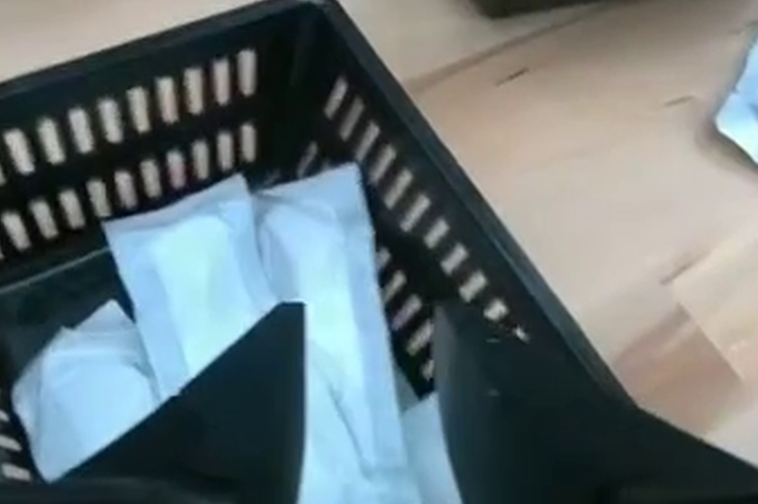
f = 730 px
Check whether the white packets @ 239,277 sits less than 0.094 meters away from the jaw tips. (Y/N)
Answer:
Y
